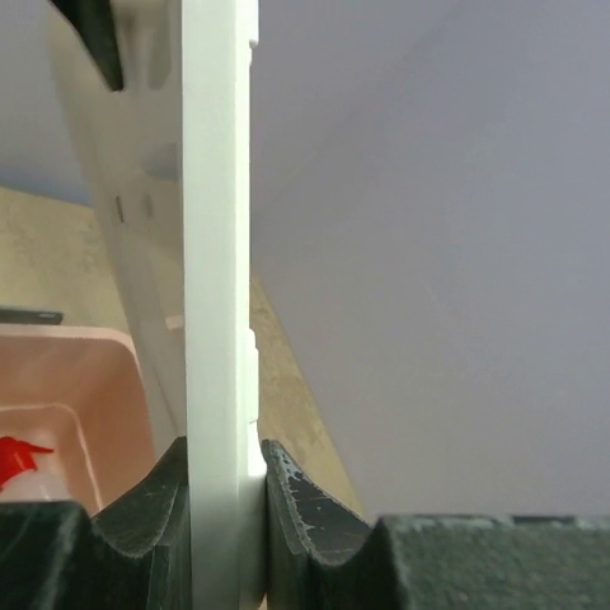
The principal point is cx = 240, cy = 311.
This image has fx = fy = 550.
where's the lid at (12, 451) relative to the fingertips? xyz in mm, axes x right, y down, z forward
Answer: [-186, 79, 306]
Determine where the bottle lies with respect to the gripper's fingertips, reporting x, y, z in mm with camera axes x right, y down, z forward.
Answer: [-170, 102, 296]
